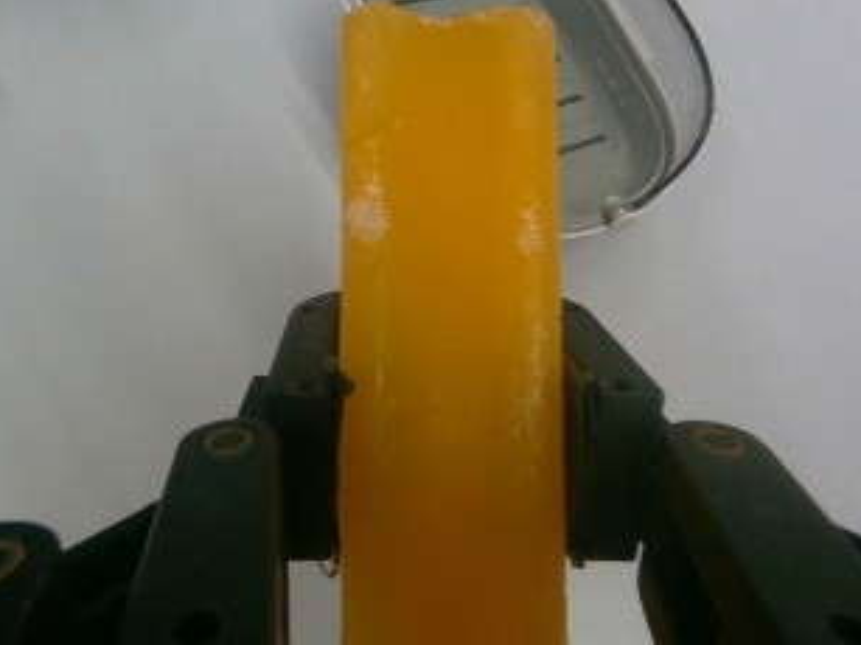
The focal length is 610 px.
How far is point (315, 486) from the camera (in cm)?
7.7
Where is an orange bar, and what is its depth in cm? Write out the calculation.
Pixel: (452, 500)
Edge pixels: (343, 323), (559, 323)
Span in the image = 559 − 343 = 216 px
Actual span ≈ 2.9 cm
Depth = focal length × actual span / span in the image = 610 × 2.9 / 216 = 8.2 cm
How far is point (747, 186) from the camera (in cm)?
23.0
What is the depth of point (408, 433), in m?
0.079
